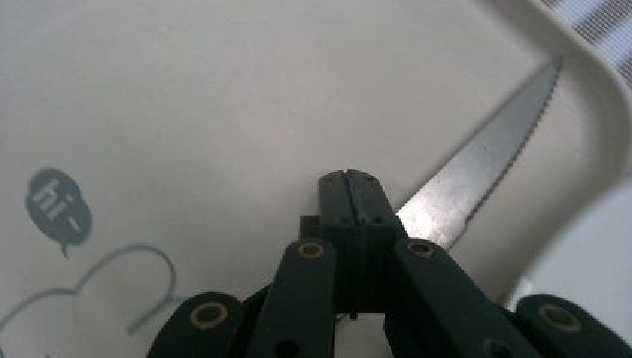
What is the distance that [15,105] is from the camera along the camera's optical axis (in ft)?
0.404

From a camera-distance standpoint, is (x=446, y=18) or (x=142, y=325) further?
(x=446, y=18)

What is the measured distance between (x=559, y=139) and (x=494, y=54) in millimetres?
41

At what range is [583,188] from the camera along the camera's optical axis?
114 millimetres

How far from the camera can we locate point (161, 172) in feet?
0.383

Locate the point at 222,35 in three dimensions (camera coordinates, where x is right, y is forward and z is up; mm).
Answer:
(-37, 130, 58)

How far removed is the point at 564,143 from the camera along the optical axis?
0.118m

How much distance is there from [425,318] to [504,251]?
0.062m

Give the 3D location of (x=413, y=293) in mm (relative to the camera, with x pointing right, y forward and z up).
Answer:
(18, 61, -21)

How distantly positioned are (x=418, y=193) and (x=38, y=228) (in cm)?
13.4

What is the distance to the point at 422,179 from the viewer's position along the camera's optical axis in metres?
0.116

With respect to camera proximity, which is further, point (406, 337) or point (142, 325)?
point (142, 325)

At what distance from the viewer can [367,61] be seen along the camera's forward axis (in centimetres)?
12.7

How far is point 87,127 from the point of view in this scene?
0.121 m

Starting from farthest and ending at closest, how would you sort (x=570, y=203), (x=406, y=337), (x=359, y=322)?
(x=570, y=203)
(x=359, y=322)
(x=406, y=337)

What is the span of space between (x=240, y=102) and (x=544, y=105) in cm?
11.5

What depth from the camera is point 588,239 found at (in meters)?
0.107
